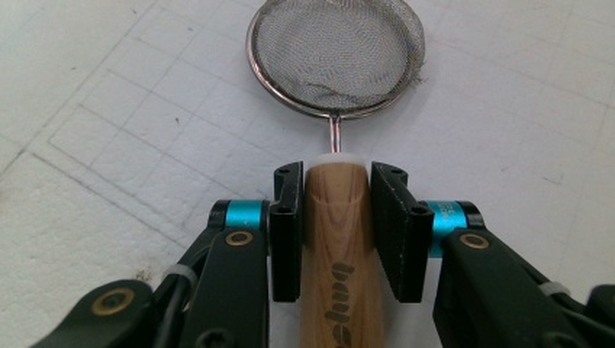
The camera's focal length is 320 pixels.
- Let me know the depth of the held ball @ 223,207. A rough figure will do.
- I'd need a view that shows the held ball, and this one doesn't.
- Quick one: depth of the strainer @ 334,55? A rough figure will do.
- Its depth is about 12 cm.
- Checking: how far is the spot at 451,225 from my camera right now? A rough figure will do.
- 7 cm.
